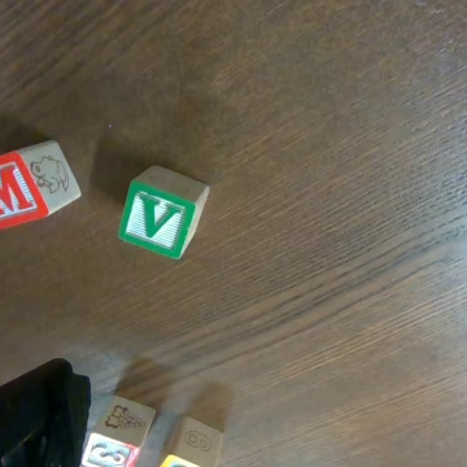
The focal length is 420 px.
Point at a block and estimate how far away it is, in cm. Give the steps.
Pixel: (22, 186)
Opposite edges: (11, 152), (32, 220)
Apparent size = √((32 − 11)² + (220 − 152)²) = 71 px
Real size ≈ 3.0 cm
Distance from the camera = focal length × real size ÷ apparent size = 420 × 3.0 ÷ 71 = 17.7 cm
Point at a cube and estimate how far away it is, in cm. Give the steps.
Pixel: (121, 430)
Opposite edges: (95, 428), (141, 446)
Apparent size = √((141 − 95)² + (446 − 428)²) = 49 px
Real size ≈ 2.9 cm
Distance from the camera = focal length × real size ÷ apparent size = 420 × 2.9 ÷ 49 = 24.9 cm
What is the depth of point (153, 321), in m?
0.242
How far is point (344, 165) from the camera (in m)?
0.204
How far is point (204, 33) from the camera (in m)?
0.184
